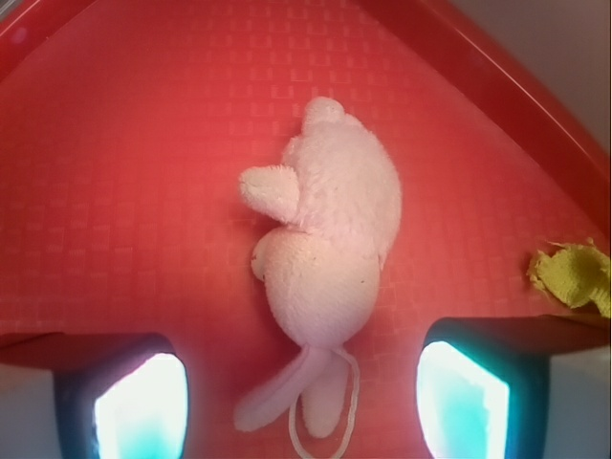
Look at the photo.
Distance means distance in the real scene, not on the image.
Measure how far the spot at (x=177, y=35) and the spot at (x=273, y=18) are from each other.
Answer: about 42 millimeters
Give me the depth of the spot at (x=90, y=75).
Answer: about 119 millimeters
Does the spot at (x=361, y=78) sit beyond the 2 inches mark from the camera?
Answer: yes
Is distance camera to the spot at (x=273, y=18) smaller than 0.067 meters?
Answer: no
